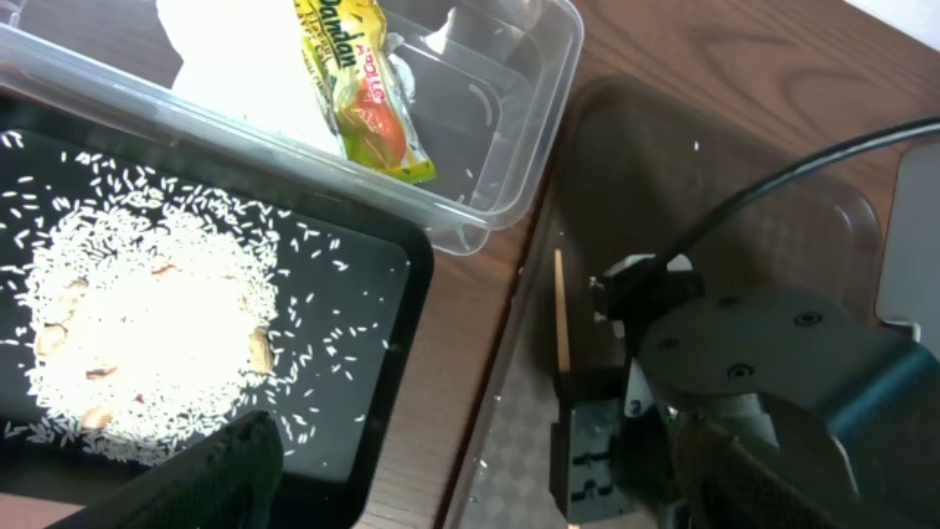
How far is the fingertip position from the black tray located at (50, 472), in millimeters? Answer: 297
